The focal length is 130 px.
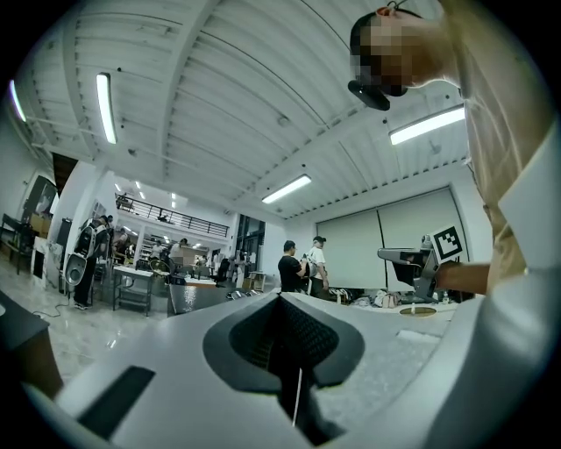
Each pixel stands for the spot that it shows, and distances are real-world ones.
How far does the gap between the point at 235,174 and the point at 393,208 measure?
373.3cm

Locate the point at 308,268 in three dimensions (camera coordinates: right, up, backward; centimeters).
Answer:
(42.8, -81.3, -226.0)

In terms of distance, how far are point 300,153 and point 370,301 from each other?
11.020 feet

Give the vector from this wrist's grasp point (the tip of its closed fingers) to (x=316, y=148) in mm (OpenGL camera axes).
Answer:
(425, 1096, -1570)

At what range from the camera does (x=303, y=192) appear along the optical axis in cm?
307.6

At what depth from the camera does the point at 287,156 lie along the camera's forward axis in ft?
6.609

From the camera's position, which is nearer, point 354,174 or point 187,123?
point 187,123

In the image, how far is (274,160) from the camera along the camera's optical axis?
209.0 centimetres

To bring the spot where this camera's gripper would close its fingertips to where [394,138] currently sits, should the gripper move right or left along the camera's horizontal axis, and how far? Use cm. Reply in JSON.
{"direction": "right", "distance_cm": 130.1}

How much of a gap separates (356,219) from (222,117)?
359.3 cm

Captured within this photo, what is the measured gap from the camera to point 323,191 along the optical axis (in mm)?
3025

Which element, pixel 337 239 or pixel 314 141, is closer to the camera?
pixel 314 141

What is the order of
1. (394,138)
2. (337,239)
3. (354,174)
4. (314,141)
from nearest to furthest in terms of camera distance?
(394,138), (314,141), (354,174), (337,239)

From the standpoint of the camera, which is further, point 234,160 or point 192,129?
point 234,160

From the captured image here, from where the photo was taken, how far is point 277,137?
65.51 inches

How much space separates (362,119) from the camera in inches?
46.82

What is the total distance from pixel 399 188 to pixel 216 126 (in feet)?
12.361

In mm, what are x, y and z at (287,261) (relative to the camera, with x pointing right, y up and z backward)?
(34, -614, -2047)

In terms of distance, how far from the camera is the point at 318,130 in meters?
1.528

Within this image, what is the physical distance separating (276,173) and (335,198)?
1.842 meters

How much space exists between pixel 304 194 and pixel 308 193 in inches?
4.32

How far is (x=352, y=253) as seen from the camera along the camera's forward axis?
3135 millimetres

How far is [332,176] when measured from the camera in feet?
8.191

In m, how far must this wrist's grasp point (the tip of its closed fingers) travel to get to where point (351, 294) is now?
3.507

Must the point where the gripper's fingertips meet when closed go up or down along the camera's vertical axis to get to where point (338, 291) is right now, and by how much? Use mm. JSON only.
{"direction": "down", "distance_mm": 1482}

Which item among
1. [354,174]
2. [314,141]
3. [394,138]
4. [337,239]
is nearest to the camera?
[394,138]

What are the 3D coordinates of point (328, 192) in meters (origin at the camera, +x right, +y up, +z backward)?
(1.049, 0.744, -3.072)
